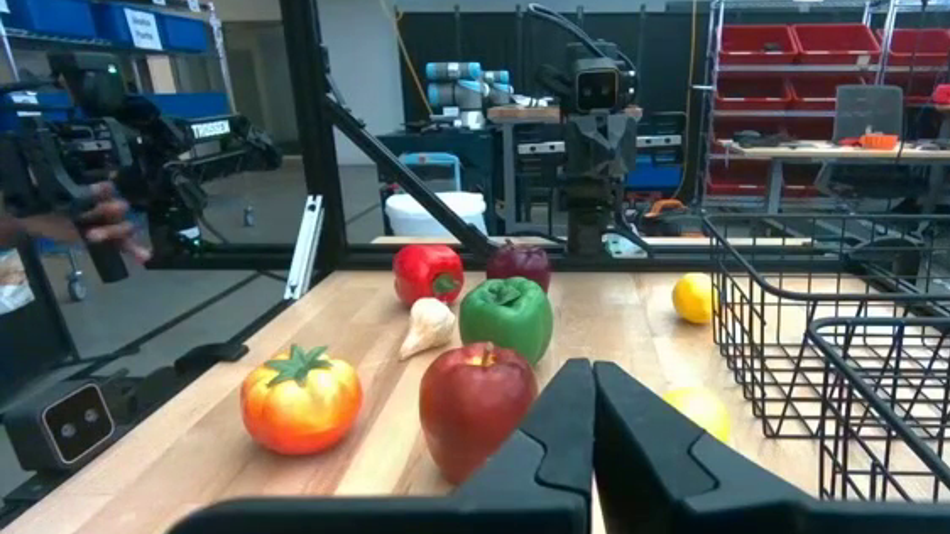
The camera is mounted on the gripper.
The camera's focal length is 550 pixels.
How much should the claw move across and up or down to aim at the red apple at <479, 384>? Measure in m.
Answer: Left: 0.049 m; down: 0.111 m
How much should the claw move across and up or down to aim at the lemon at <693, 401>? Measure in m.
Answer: Right: 0.087 m; down: 0.138 m
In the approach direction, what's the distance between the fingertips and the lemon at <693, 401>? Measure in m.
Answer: 0.213 m
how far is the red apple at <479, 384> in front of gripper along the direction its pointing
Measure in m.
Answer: 0.188 m
